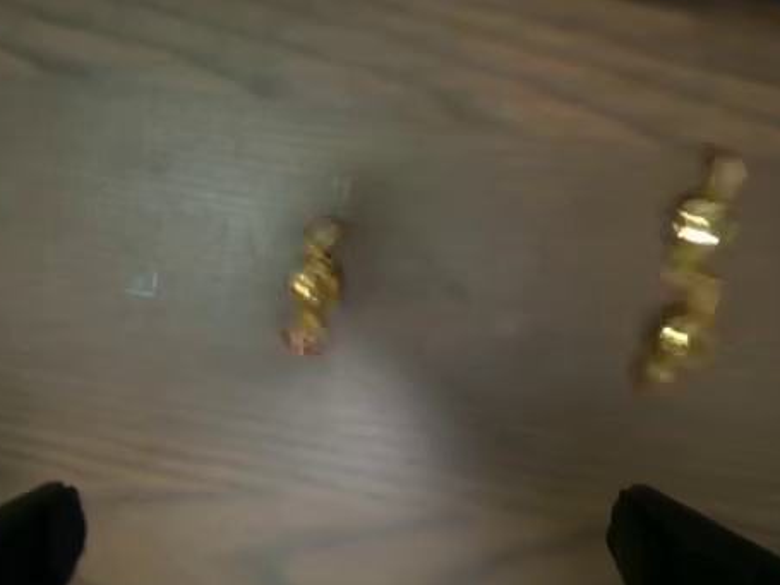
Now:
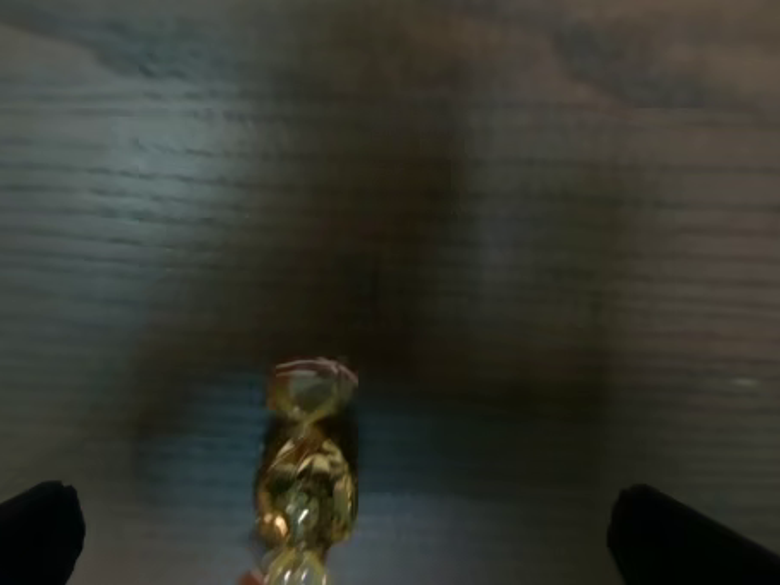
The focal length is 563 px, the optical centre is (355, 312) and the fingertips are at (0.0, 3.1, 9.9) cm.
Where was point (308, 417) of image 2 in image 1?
[319, 246]
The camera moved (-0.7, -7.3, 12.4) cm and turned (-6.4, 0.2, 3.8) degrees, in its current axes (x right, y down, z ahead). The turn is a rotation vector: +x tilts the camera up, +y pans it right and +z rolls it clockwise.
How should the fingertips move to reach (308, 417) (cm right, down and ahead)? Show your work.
Same point in image 1: (319, 246)
Lens distortion: small
With the camera's turn undone = (319, 246) rotated by (6.4, -0.2, -3.8) degrees = (310, 184)
Parallax in y = 184 - 417 = -233 px
Pixels from centre = 184 - 312 = -128 px
Depth = (focal length · move down - pixels from centre · move ahead) / parallax = (563 · (-7.3) - (-128) · 12.4) / (-233) = (-4109.9 - (-1587.2)) / (-233) = -2522.7 / (-233) = 10.8 cm
Right of the camera = (x - centre x) · depth / focal length = (308 - 355) · 10.8 / 563 = -0.9 cm
Down from the camera = (y - centre y) · depth / focal length = (417 - 312) · 10.8 / 563 = 2.0 cm
From the fingertips = (right, down, depth) - fingertips = (-0.9, 2.0, 10.8) - (0.0, 3.1, 9.9) = (-0.9, -1.1, 0.9) cm
Would closing now pinch that exact spot? maybe
